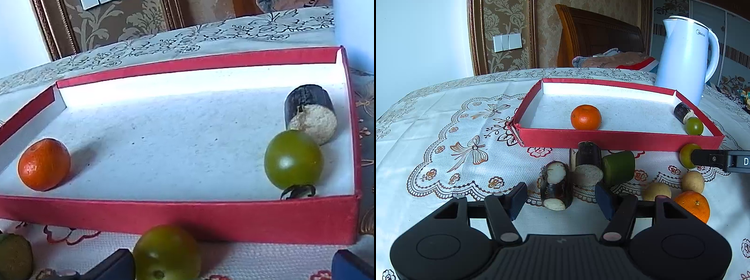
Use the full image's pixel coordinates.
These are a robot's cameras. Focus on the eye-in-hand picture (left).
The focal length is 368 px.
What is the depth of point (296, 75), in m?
0.313
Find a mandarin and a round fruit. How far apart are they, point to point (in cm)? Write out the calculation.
Mandarin: pixel (44, 164), depth: about 24.7 cm
Round fruit: pixel (293, 158), depth: about 19.2 cm
Difference in the image plane: about 17.2 cm
Depth difference = 24.7 - 19.2 = 5.5 cm
Total distance = sqrt(difference in the image plane^2 + depth difference^2) = sqrt(17.2^2 + 5.5^2) = 18.1 cm
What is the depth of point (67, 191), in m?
0.255
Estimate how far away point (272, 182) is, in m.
0.205
